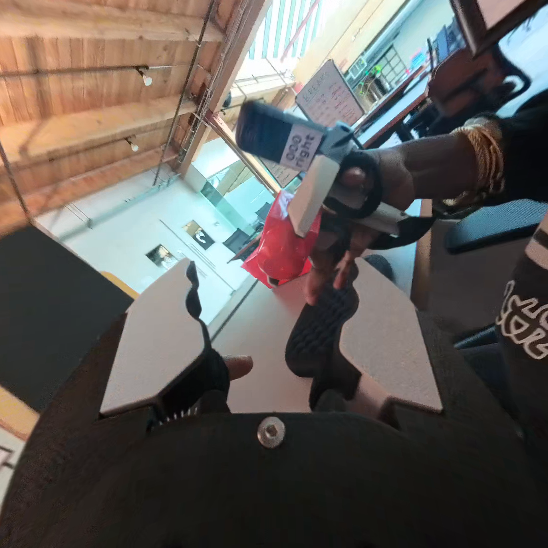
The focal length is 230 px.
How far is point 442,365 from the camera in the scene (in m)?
0.067

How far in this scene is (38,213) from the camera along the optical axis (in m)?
3.482

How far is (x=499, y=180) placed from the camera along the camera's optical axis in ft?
0.701

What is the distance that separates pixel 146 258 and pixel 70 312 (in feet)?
15.668

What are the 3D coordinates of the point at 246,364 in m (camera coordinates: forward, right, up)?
(0.154, -0.018, -0.061)

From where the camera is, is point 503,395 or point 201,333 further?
point 503,395

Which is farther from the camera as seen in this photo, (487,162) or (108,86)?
(108,86)

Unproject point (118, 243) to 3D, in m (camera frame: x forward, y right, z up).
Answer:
(4.599, -3.109, 0.619)

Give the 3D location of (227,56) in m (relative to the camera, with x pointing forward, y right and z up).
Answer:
(3.773, -0.761, 3.572)

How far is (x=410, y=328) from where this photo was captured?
79 millimetres

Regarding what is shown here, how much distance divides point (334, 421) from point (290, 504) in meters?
0.017

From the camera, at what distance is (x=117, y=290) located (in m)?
0.642

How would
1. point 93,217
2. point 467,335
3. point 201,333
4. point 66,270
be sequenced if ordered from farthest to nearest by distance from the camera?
point 93,217, point 66,270, point 467,335, point 201,333

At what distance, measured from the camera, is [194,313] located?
9.7 centimetres

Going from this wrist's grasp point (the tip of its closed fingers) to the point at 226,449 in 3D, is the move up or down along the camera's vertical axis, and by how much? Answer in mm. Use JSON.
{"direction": "down", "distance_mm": 45}

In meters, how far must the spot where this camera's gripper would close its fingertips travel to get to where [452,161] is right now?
0.208

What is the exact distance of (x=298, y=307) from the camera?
0.411 meters

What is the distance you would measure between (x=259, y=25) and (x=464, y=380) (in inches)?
199.49

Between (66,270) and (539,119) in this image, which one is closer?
(539,119)

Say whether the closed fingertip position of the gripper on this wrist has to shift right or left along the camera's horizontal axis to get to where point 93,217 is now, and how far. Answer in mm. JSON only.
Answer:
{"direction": "left", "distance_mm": 3513}

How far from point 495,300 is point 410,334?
921 mm

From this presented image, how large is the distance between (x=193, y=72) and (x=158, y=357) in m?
5.606

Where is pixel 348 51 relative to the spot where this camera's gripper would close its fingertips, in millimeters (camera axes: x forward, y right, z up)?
(4493, 1500, 4483)

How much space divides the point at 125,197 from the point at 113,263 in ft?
4.997

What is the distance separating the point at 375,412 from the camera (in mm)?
64

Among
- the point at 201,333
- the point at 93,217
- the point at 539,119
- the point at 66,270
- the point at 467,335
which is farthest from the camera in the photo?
the point at 93,217

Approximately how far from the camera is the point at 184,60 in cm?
372.3
